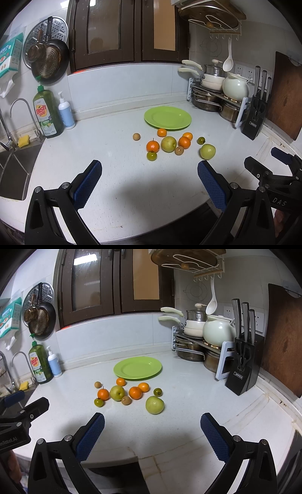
Guess how far the pots seen at <190, 351> is from the lens. Measure in inches. Leave out the unit.
21.3

What distance separates the oranges seen at <135, 393> from the camera (inches)? Leave out the unit.
13.6

Quick one: depth of the kettle seen at <218, 329> (inches)? Leave out the unit.
14.4

